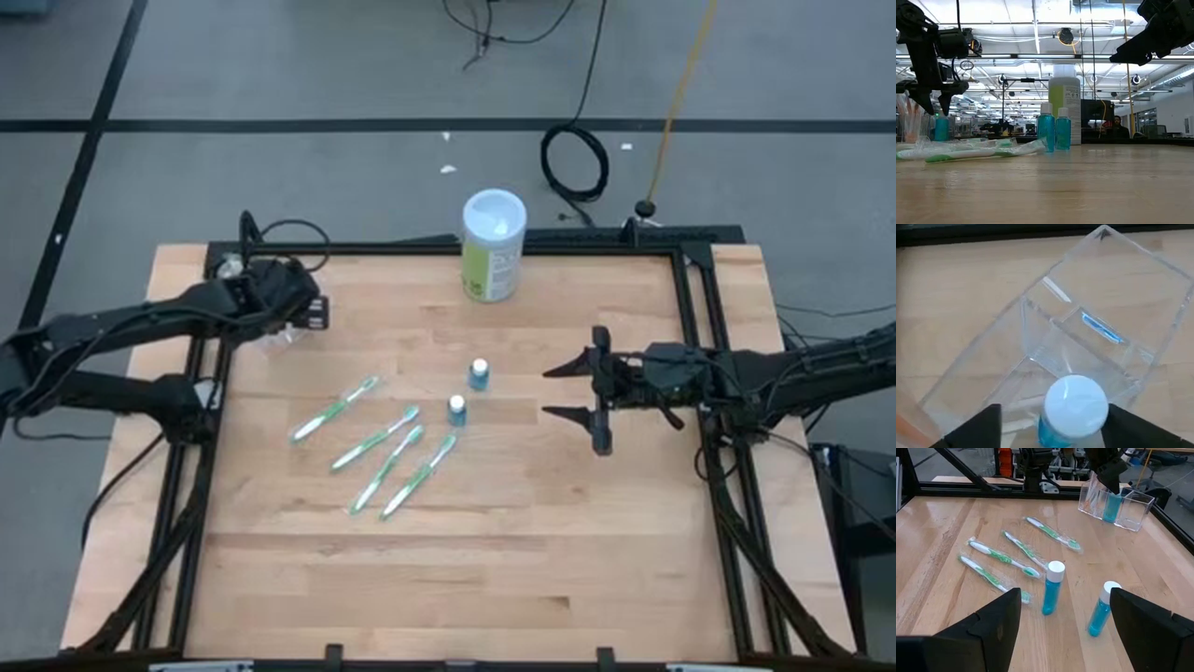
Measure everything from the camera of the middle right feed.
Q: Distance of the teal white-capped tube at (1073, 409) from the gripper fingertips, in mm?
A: 19 mm
